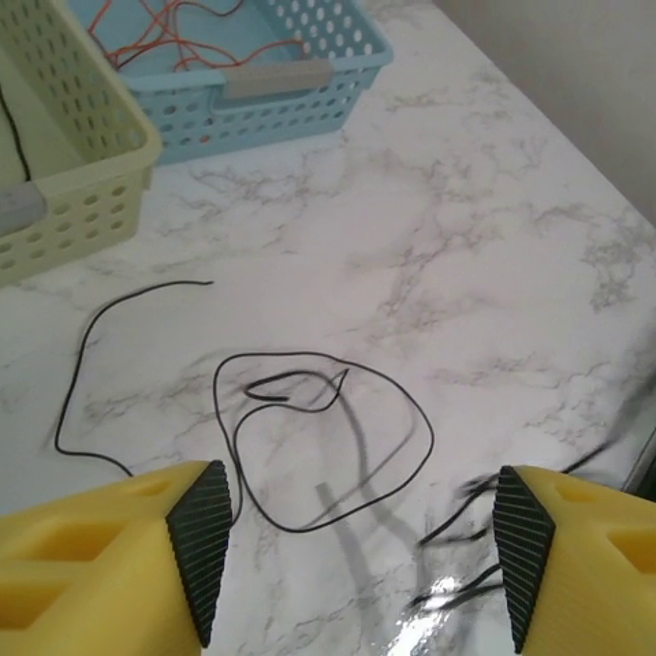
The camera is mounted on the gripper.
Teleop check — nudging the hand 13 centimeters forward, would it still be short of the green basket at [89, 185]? Yes
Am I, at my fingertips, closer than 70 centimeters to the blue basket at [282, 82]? Yes
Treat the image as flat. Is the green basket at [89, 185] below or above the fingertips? Above
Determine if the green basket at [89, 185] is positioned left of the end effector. Yes
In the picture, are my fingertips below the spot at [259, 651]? No
